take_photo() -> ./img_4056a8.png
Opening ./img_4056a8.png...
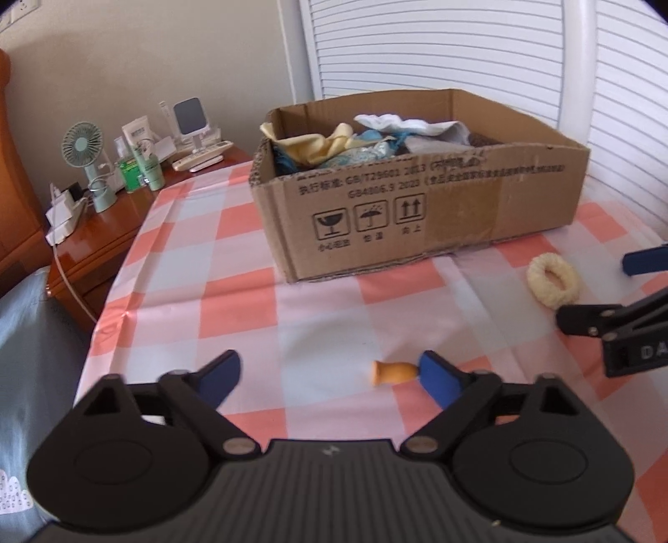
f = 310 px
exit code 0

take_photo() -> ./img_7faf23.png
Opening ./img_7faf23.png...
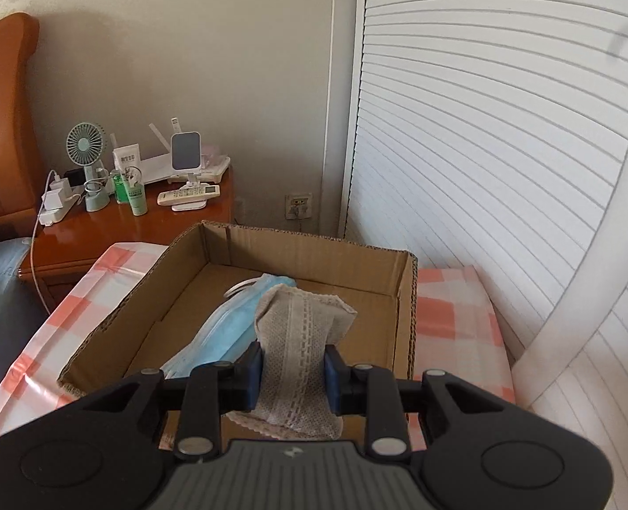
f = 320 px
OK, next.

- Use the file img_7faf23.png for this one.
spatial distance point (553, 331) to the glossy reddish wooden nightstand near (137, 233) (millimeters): 683
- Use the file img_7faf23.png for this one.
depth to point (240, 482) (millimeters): 44
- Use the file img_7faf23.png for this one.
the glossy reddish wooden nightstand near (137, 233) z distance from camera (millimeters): 585
